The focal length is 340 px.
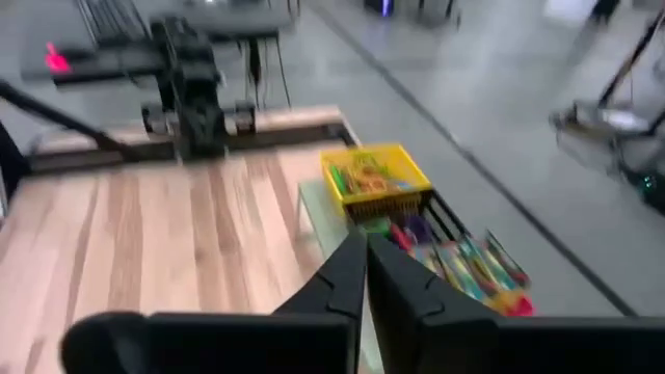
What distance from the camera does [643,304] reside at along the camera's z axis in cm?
164.9

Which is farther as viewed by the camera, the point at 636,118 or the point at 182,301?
the point at 636,118

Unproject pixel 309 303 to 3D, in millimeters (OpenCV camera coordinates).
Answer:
(-4, 21, 62)

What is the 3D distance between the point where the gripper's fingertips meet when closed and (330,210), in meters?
0.43

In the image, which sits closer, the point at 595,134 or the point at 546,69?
the point at 595,134

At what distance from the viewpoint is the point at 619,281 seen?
5.697 ft

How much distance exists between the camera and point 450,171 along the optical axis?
7.633ft

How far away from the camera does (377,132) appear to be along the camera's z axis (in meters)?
2.60

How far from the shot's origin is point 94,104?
81.17 inches

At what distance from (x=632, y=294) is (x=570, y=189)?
0.81 metres

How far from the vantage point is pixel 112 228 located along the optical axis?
63.3 cm

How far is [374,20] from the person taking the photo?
15.521 ft

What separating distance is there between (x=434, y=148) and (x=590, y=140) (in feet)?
4.77

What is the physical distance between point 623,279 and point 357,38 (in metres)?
3.50

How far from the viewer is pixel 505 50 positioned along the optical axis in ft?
14.27

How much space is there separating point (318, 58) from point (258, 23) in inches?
99.41

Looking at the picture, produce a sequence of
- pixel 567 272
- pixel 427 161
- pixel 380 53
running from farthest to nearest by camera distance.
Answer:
1. pixel 380 53
2. pixel 427 161
3. pixel 567 272

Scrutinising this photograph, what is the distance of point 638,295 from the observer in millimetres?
1688

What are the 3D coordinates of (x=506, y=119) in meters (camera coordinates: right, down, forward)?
(1.534, -0.611, 2.969)

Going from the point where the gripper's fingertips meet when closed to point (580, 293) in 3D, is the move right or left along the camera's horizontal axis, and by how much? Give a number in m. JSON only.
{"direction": "right", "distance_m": 1.204}

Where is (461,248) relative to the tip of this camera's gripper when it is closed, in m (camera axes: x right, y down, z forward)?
(0.135, 0.049, 0.271)

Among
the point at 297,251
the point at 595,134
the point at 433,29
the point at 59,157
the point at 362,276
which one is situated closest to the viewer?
the point at 362,276

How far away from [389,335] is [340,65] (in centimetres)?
361.6

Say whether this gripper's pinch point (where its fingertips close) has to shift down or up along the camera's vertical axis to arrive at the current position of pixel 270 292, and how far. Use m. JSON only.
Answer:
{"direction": "down", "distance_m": 0.157}

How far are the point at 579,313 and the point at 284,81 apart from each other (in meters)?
2.68

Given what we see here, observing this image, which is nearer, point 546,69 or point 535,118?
point 535,118

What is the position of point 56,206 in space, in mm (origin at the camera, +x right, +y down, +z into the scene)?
(-541, 34, 654)
